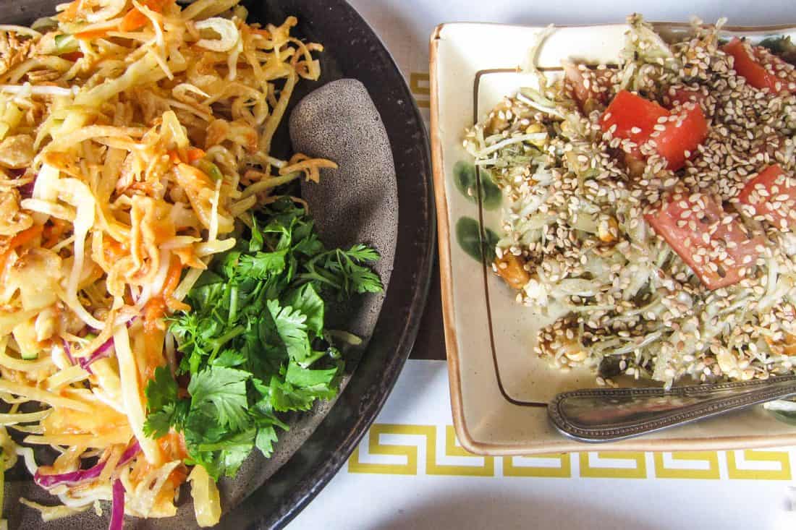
The distance from the camera to the diced tomato at (697, 243) is 243 millimetres.
The z-distance from the camera to pixel (731, 366) is 253 millimetres.
The camera is separated from pixel (247, 193) by 271 millimetres.
In camera coordinates, pixel (440, 92) has a depth of 273 millimetres.
Pixel (517, 366) appears at a camera distance of 264 millimetres.
